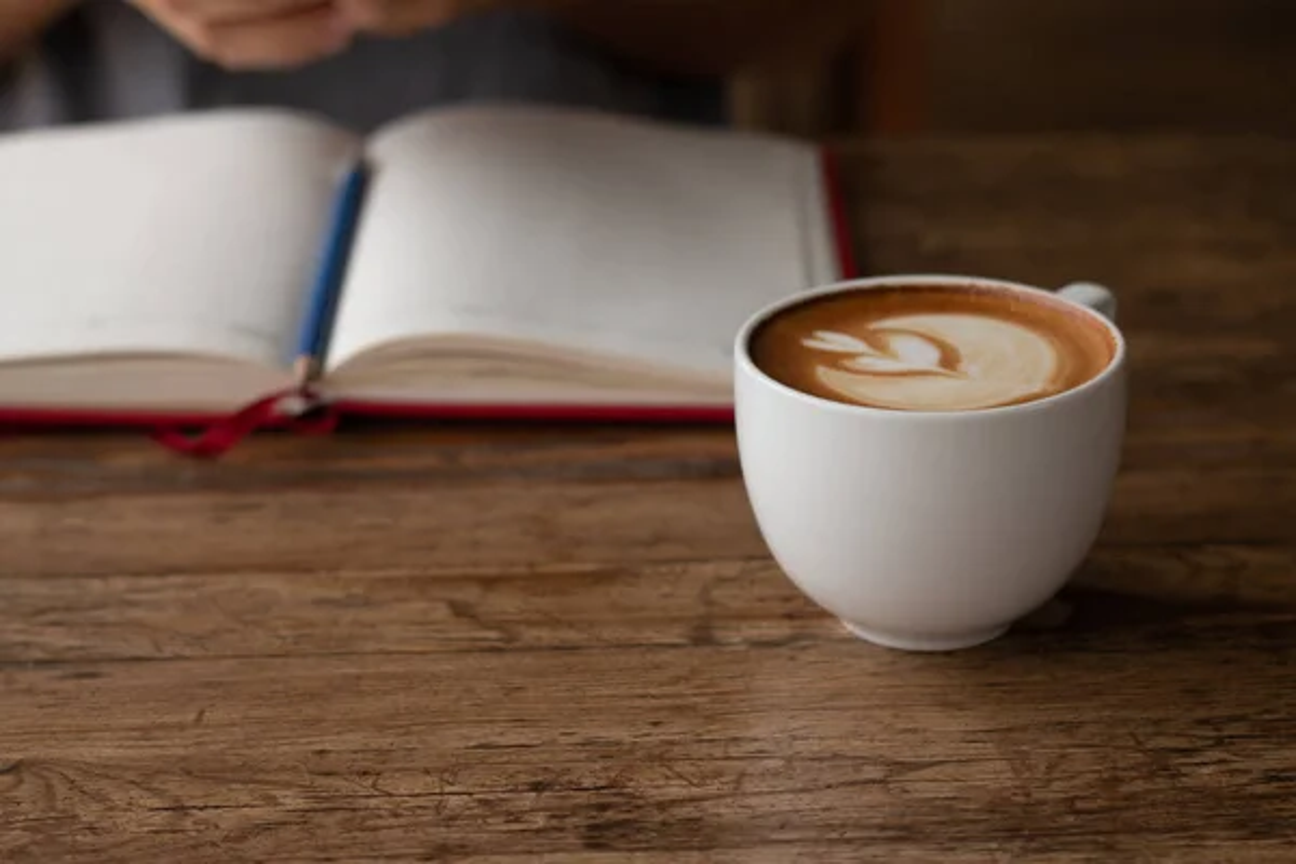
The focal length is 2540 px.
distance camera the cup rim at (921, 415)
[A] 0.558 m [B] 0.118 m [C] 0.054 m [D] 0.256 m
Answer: [A] 0.558 m
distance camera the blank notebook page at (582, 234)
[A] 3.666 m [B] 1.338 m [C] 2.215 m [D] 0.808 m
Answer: [D] 0.808 m
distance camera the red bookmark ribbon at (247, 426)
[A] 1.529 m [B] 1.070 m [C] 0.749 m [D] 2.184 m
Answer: [C] 0.749 m
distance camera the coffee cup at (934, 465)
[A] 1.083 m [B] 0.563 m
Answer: [B] 0.563 m
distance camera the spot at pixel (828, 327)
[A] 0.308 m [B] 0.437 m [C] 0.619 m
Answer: [C] 0.619 m
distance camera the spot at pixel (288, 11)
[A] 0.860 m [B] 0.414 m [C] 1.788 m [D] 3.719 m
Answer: [A] 0.860 m
